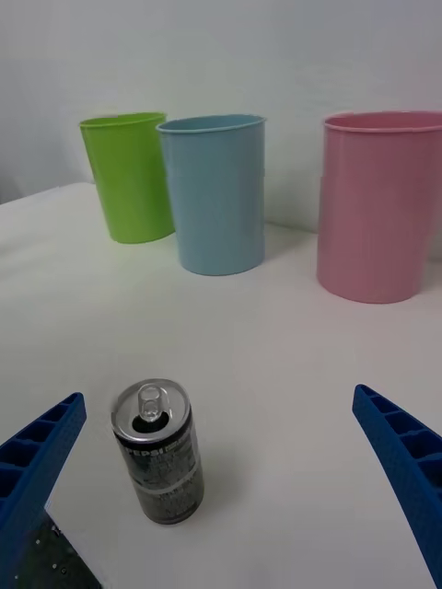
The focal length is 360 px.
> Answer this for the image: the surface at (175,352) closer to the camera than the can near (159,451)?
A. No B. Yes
A
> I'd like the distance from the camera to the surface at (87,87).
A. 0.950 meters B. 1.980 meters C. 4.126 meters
A
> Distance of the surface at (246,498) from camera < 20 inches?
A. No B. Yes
B
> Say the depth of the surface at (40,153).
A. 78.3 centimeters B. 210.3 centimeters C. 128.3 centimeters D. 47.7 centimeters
C
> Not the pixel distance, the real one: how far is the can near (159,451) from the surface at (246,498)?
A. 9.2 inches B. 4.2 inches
B
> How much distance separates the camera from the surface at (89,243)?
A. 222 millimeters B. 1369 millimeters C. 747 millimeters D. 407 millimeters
C
